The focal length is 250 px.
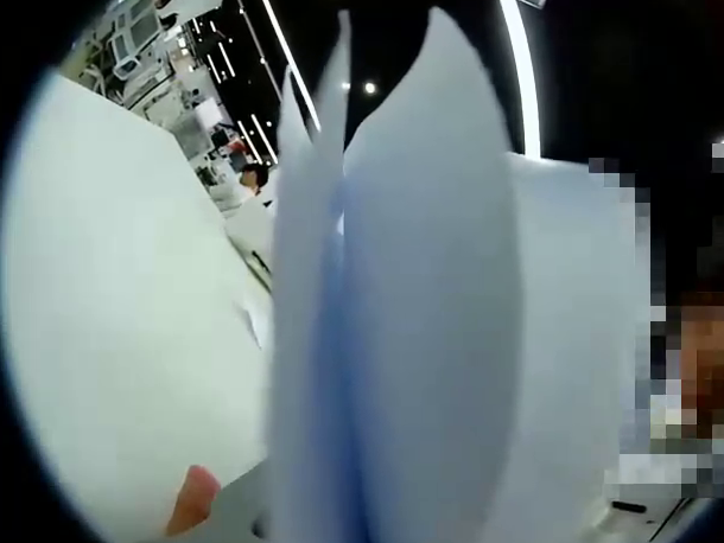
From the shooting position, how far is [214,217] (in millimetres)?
630

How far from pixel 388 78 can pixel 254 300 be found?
9.470ft

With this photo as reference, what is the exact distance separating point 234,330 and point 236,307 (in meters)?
0.079

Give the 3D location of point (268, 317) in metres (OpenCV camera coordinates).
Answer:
(-0.191, 0.091, 0.479)

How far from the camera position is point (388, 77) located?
2200mm

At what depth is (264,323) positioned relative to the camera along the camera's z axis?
1.333 feet

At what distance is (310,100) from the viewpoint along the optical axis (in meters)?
3.291

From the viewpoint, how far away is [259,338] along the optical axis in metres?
0.315

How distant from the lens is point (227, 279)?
0.367 m

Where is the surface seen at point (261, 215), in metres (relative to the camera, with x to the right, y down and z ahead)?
(-0.293, -0.163, 0.675)

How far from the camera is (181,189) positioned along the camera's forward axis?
392 millimetres

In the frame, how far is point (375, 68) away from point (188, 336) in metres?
3.148

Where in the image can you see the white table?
[114, 345]

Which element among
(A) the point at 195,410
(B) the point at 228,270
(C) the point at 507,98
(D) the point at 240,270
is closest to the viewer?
(A) the point at 195,410

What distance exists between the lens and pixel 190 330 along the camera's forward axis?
15.5cm

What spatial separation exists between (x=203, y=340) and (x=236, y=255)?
514mm

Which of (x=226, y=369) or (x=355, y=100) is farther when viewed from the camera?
(x=355, y=100)

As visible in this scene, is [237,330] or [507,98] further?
[507,98]
